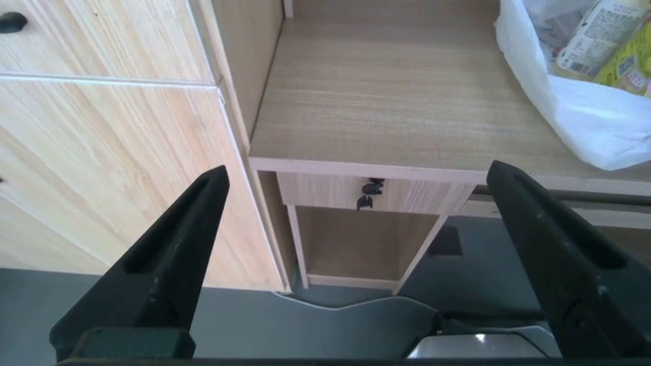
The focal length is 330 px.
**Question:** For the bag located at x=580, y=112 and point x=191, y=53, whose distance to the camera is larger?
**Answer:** the bag located at x=580, y=112

